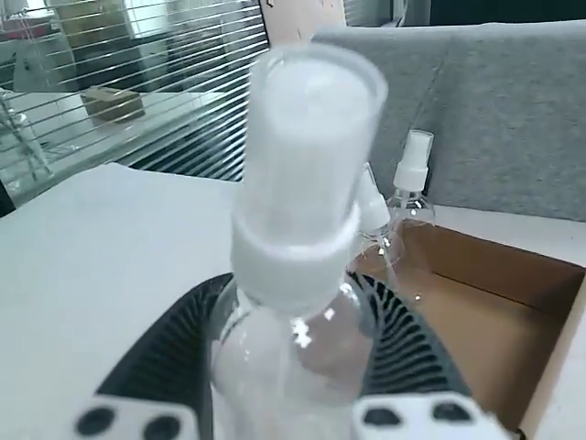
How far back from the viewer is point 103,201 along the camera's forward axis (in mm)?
627

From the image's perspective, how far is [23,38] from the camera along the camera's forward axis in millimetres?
697

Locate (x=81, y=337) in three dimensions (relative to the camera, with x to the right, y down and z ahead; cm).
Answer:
(-20.0, 10.7, 37.8)

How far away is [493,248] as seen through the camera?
349mm

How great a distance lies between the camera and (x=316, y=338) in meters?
0.101

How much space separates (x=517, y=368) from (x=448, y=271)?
4.17 inches

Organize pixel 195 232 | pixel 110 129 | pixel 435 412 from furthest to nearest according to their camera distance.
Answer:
pixel 110 129 → pixel 195 232 → pixel 435 412

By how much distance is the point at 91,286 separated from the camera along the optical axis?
17.54 inches

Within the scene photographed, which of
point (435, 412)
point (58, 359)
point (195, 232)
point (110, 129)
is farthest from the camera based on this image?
point (110, 129)

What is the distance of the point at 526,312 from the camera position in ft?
1.124

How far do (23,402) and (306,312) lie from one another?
338mm

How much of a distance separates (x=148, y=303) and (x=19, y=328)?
12.6cm

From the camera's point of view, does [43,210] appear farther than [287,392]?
Yes

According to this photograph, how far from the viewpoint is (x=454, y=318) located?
34.6 centimetres

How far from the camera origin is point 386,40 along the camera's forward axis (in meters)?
0.440

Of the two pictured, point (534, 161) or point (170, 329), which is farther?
point (534, 161)

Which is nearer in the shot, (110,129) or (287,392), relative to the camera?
(287,392)

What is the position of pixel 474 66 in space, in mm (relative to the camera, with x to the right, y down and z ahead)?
(161, -143, 385)

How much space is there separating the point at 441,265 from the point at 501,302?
0.193 feet

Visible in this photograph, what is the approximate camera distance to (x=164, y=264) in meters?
0.463

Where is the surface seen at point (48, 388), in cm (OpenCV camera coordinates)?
(-20.4, 13.5, 33.3)

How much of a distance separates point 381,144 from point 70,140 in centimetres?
63.4

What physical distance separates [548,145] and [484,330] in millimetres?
193
